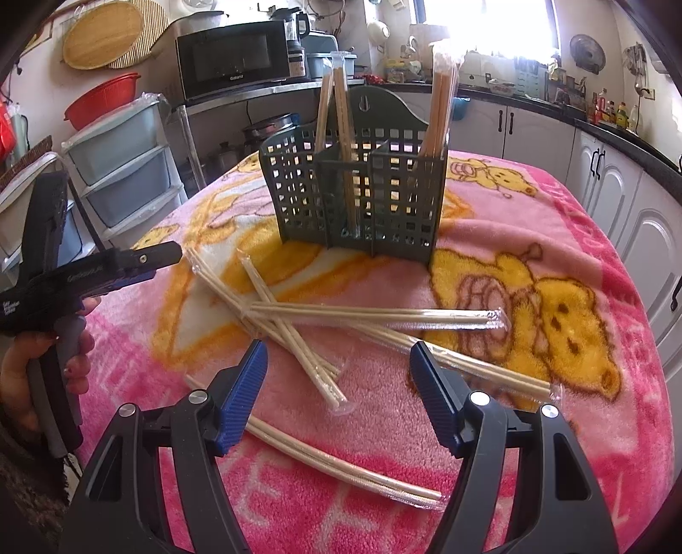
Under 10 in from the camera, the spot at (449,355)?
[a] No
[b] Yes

b

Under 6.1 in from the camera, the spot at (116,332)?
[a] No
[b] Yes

a

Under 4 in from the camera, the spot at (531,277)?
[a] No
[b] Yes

a

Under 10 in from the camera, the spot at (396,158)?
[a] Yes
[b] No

a

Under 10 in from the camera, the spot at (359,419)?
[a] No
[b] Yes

b

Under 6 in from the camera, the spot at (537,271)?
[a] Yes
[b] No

b

